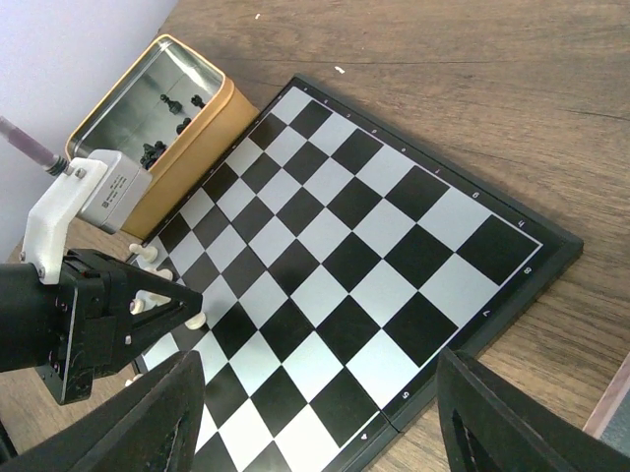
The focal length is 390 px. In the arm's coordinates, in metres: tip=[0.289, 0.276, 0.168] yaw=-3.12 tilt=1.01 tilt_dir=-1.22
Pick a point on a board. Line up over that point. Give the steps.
Board: at (345, 253)
Spot straight below the gripper: (441, 411)
Offset right in the picture ~ -0.047 m
Offset up in the picture ~ 0.099 m
Picture right, in the arm's axes = (cos(yaw), sin(yaw)) = (cos(-3.12), sin(-3.12)) = (-1.000, -0.022)
Picture up, in the arm's axes = (-sin(yaw), cos(yaw)) = (0.022, -1.000)
Move = offset right * picture right + offset up * picture up = -0.047 * (-1.000, -0.022) + 0.099 * (0.022, -1.000) = (0.049, -0.098) m
Target = tip + move = (0.289, 0.276) + (0.049, -0.098) = (0.338, 0.178) m
Length of the move = sqrt(0.049**2 + (-0.098)**2) = 0.110 m
Already lined up (within 0.02 m)? 0.110 >= 0.02, so no
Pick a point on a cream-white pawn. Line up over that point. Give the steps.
Cream-white pawn: at (148, 253)
Spot straight below the gripper: (441, 411)
Offset right in the picture ~ -0.237 m
Offset up in the picture ~ 0.134 m
Picture right, in the arm's axes = (cos(yaw), sin(yaw)) = (cos(-3.12), sin(-3.12)) = (-1.000, -0.022)
Picture up, in the arm's axes = (-sin(yaw), cos(yaw)) = (0.022, -1.000)
Move = offset right * picture right + offset up * picture up = -0.237 * (-1.000, -0.022) + 0.134 * (0.022, -1.000) = (0.240, -0.129) m
Target = tip + move = (0.289, 0.276) + (0.240, -0.129) = (0.529, 0.147) m
Length of the move = sqrt(0.240**2 + (-0.129)**2) = 0.272 m
Already lined up (within 0.02 m)? 0.272 >= 0.02, so no
